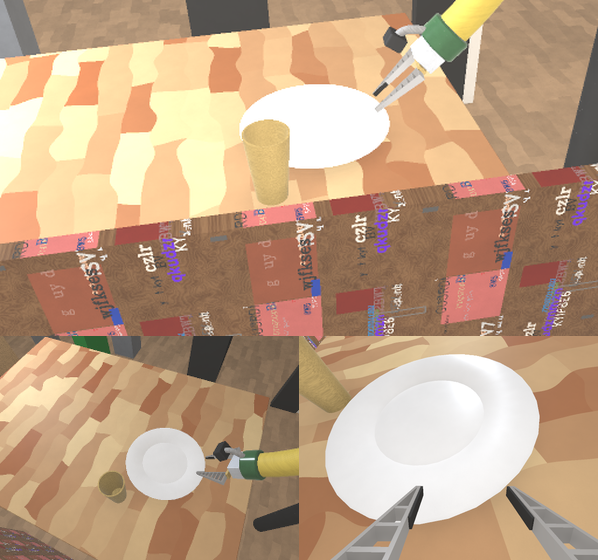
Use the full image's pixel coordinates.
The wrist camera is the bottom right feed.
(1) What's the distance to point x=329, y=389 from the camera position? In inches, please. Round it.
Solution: 8 in
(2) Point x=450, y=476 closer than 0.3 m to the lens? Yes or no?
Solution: Yes
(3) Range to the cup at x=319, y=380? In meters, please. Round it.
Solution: 0.19 m
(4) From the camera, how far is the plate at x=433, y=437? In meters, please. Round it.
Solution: 0.16 m
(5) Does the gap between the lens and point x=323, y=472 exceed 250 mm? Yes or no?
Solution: No
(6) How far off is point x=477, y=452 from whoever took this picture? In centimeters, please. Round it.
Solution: 13 cm
